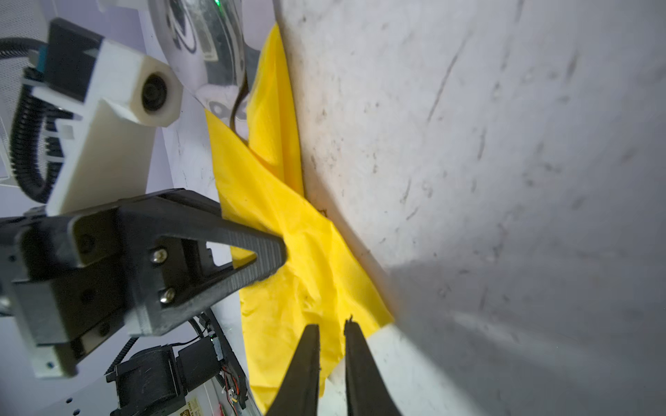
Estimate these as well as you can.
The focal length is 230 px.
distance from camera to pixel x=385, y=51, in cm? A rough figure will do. around 8 cm
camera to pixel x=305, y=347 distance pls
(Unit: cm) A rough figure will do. around 8 cm
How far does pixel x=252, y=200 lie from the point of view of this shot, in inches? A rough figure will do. around 5 in
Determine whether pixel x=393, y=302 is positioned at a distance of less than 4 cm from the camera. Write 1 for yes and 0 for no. 0
